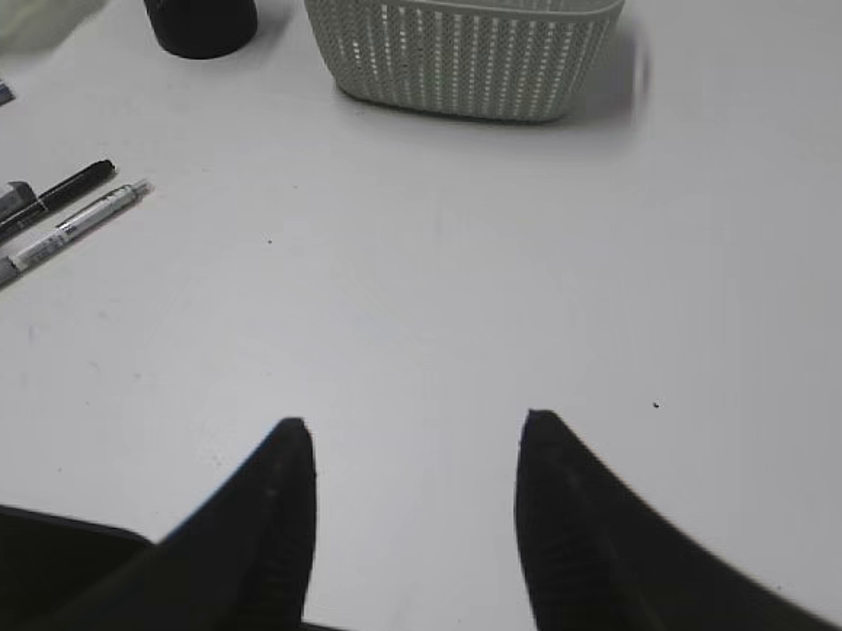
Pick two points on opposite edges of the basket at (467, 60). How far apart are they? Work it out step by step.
Actual size ≈ 17.6 cm
Edge pixels: (325, 61), (595, 61)
Size in the image = 595 - 325 = 270 px
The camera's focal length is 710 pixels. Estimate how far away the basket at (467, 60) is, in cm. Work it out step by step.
Distance from the camera = focal length * actual size / size in the image = 710 * 17.6 / 270 = 46.3 cm
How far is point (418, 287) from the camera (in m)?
0.41
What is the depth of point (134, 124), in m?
0.49
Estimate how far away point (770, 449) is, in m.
0.35
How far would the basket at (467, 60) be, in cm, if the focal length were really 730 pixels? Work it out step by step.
Distance from the camera = focal length * actual size / size in the image = 730 * 17.6 / 270 = 47.6 cm
